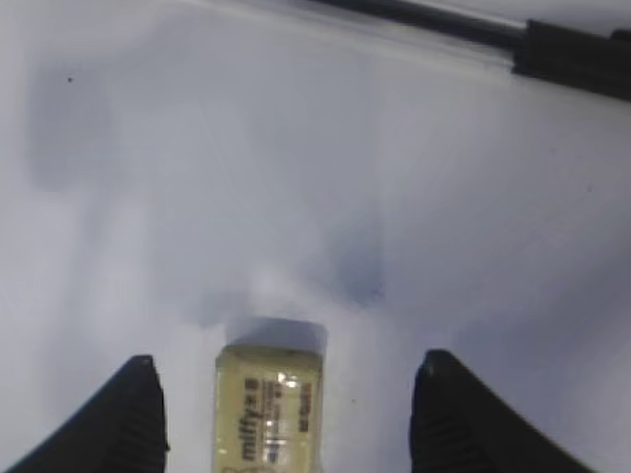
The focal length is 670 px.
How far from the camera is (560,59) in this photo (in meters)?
0.125

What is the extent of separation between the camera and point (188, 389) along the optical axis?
0.151 metres

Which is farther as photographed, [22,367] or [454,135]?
[22,367]

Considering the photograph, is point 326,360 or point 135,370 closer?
point 135,370

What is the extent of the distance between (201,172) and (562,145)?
0.073 metres

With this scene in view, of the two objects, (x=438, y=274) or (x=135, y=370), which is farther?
(x=438, y=274)

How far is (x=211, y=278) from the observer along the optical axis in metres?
0.145

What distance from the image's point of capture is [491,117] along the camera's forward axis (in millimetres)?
133

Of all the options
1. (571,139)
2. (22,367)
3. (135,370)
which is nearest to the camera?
(135,370)

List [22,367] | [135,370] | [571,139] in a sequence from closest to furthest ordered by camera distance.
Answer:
[135,370], [571,139], [22,367]

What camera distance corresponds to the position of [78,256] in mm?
148

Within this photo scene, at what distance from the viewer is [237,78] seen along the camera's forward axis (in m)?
0.137

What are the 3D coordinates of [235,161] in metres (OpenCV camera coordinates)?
(-0.017, -0.016, 0.140)

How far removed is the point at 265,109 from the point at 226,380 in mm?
57

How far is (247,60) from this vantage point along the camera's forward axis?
0.448 feet

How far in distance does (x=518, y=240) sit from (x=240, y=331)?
62 millimetres

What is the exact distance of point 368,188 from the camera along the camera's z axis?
0.138m

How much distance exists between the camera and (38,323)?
0.152m

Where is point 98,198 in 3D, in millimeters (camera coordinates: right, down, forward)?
(-48, -8, 145)

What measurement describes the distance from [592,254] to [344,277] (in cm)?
4.9

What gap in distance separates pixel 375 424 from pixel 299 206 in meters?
0.050

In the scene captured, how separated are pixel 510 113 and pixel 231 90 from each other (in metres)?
0.056

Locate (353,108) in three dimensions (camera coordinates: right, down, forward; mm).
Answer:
(8, -26, 136)
